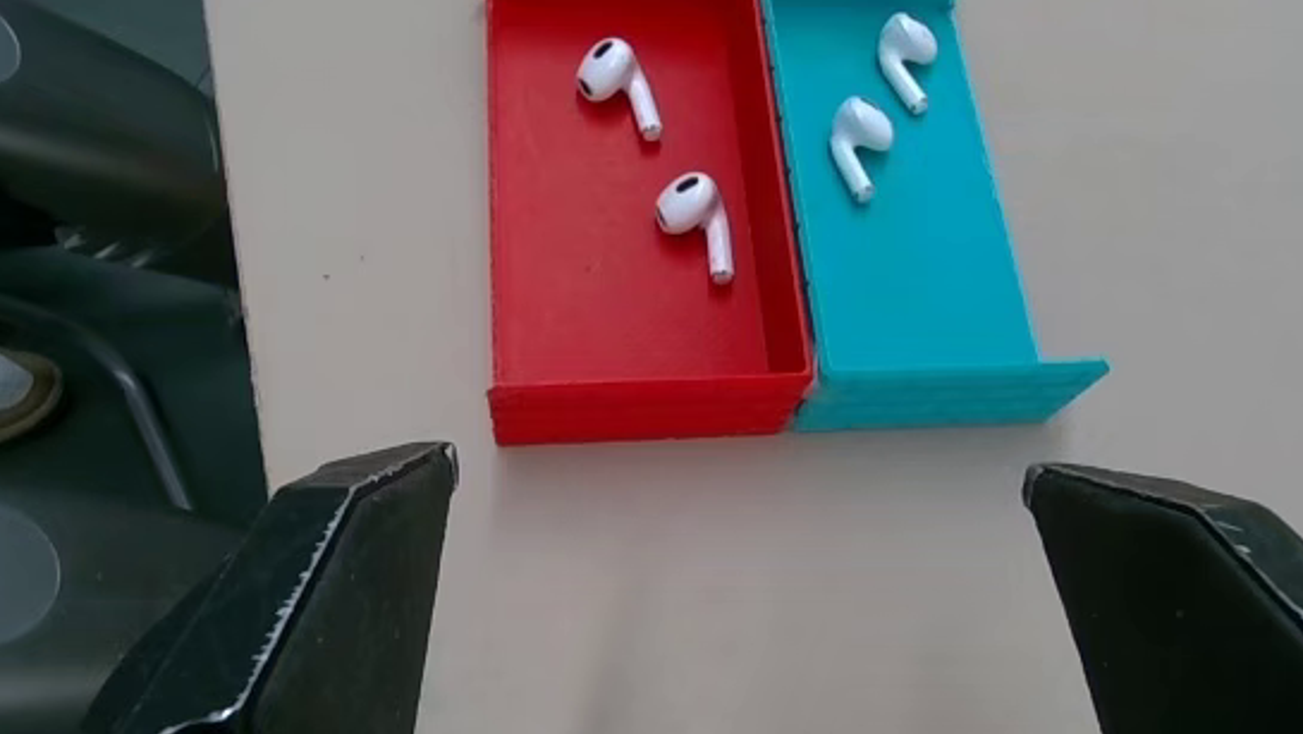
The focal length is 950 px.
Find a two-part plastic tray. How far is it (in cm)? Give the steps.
Position in the image: (754, 15)
Opposite edges: (492, 170), (986, 161)
Size in pixels = √((986 − 492)² + (170 − 161)²) = 494 px
Actual size ≈ 14.5 cm
Distance from the camera = focal length × actual size / size in pixels = 950 × 14.5 / 494 = 27.9 cm
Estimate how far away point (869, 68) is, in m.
0.29
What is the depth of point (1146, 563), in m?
0.08
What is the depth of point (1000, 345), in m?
0.26
